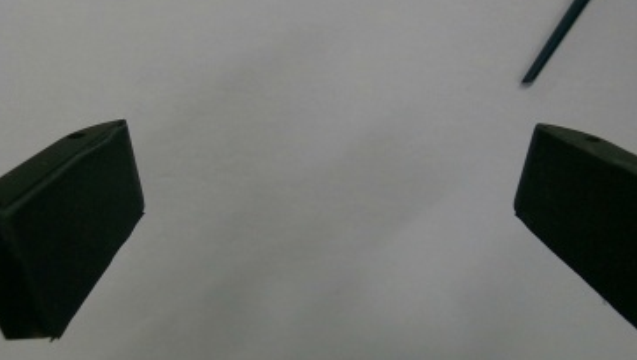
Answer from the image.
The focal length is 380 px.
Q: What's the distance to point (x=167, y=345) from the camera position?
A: 14.8cm.
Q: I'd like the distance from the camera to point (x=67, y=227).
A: 6.4cm.
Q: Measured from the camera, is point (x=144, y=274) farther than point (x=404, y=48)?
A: No.
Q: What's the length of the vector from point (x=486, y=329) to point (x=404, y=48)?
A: 14.2cm.
